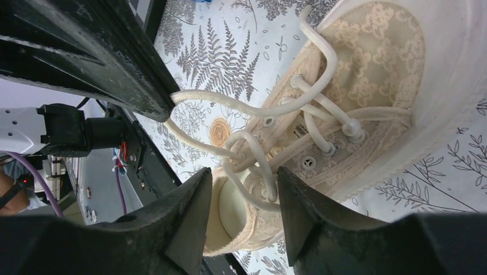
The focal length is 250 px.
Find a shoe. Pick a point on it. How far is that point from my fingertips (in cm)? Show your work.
Where the fingertips would meet: pixel (244, 170), depth ≈ 14.9 cm
Shoe: pixel (378, 91), depth ≈ 14.3 cm
Ahead = object depth - fingertip depth = 14.3 - 14.9 = -0.6 cm
Right of the fingertips ≈ 7.7 cm
Down from the fingertips ≈ -4.7 cm
Distance = √(ahead² + right² + down²) = √((-0.6)² + 7.7² + (-4.7)²) = 9.0 cm
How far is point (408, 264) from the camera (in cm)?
3.3
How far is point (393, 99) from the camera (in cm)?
13.7
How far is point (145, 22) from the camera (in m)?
0.372
